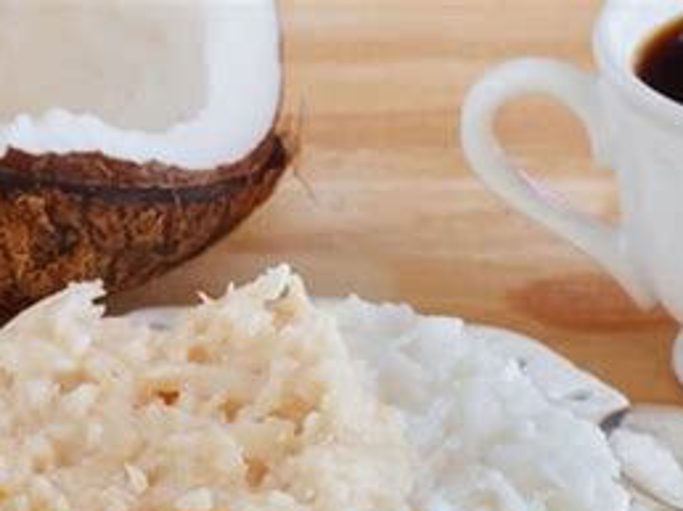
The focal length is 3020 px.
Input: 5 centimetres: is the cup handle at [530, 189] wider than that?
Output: no
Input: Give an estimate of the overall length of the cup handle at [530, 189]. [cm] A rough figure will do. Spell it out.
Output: six centimetres
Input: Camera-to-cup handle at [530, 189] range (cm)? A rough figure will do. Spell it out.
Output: sixty-three centimetres
